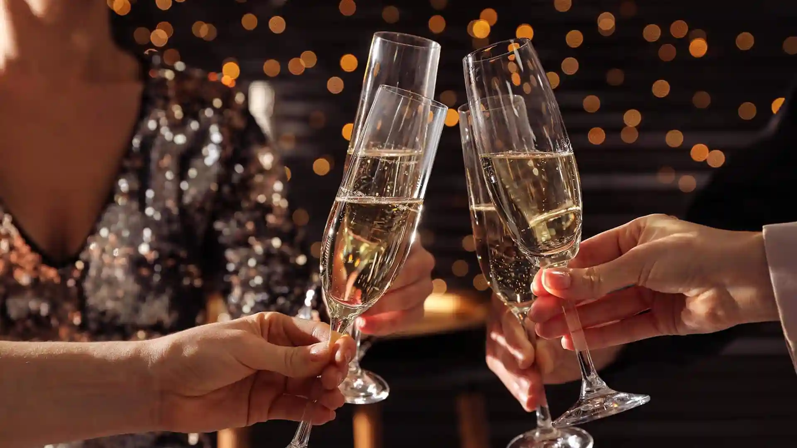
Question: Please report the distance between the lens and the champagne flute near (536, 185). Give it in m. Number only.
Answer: 0.600

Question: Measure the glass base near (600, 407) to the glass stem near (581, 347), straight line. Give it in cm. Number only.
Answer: 4.1

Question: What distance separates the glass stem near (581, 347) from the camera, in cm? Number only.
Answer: 62.6

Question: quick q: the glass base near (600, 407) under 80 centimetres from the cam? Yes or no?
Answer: Yes.

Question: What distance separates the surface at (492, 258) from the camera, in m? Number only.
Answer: 0.677

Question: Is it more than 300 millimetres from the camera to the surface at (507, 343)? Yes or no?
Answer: Yes.

